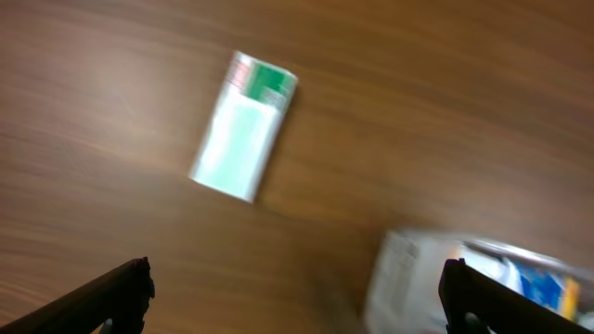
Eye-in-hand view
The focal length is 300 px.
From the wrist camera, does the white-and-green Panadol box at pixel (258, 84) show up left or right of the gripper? left
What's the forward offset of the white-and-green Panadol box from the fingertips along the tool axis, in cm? 19.9 cm
